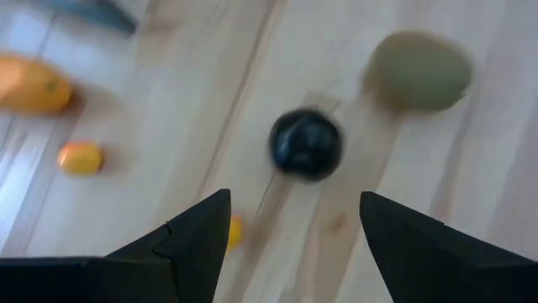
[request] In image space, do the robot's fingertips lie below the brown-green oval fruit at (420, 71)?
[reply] Yes.
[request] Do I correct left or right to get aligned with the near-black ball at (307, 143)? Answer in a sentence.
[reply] Horizontally, the near-black ball at (307, 143) is offset from the gripper to the right.
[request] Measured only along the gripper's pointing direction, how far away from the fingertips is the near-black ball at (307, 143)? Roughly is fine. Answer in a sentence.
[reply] The forward offset of the near-black ball at (307, 143) from the gripper's fingertips along the tool axis is 9 centimeters.
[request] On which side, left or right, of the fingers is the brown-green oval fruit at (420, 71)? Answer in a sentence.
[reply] Relative to the end effector, the brown-green oval fruit at (420, 71) falls on the right.
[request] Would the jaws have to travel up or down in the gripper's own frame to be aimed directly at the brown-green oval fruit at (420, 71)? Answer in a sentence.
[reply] For pointing at the brown-green oval fruit at (420, 71), the required vertical shift in the gripper frame is up.
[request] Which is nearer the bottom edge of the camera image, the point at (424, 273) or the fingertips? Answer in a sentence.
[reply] The point at (424, 273) is nearer the bottom of the camera image than the fingertips.
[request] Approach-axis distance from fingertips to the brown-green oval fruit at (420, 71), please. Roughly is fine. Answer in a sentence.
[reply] The brown-green oval fruit at (420, 71) lies ahead of the gripper tips, along the gripper axis, by 10 centimeters.
